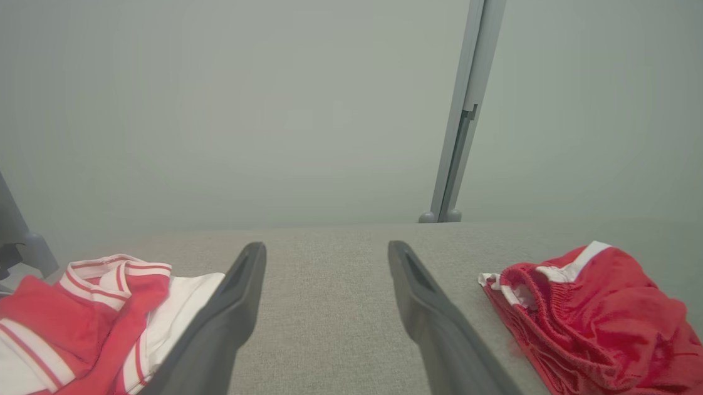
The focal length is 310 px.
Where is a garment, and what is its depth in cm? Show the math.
Position in the image: (604, 334)
Opposite edges: (543, 380), (667, 296)
Size in the image = √((667 − 543)² + (380 − 296)²) = 150 px
True size ≈ 11.9 cm
Depth = focal length × true size ÷ size in the image = 310 × 11.9 ÷ 150 = 24.6 cm
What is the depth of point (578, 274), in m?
0.268
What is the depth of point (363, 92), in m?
0.625
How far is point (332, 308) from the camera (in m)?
0.305
